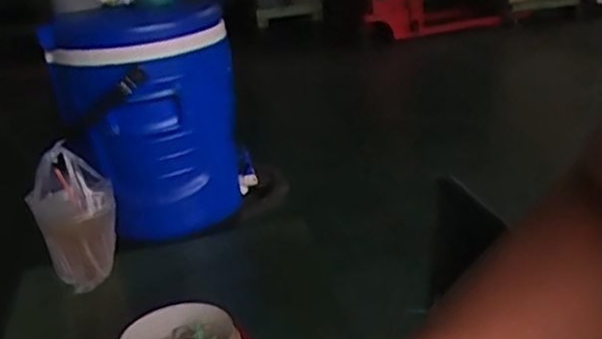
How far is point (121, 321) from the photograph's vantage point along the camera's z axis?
1.153m

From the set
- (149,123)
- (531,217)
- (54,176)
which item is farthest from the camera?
(149,123)

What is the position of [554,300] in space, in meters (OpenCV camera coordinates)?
(0.123, 0.064, 0.320)

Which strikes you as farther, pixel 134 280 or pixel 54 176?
pixel 134 280

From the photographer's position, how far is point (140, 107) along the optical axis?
1118 millimetres

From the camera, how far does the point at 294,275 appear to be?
1.816m

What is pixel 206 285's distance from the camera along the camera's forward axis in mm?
1551

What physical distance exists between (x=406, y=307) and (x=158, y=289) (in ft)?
3.509

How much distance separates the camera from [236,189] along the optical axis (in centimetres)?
137.9

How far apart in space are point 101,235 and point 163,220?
0.142 m

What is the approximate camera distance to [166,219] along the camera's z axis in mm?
1177

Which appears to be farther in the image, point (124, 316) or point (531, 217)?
point (124, 316)

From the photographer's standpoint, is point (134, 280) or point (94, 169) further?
point (134, 280)

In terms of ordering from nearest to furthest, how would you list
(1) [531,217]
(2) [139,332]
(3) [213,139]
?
(1) [531,217] < (2) [139,332] < (3) [213,139]

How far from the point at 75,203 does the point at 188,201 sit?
0.251m

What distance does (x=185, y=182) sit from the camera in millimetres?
1202

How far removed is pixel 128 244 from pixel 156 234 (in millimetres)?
66

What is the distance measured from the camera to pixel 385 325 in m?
2.022

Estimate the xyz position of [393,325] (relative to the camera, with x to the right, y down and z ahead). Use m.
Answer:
(0.287, 0.482, 2.038)

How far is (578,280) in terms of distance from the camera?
0.325 metres

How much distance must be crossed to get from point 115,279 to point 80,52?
0.380 metres

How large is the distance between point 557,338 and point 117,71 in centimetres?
99.3

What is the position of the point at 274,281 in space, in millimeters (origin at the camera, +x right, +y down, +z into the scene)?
(-70, 299, 1756)
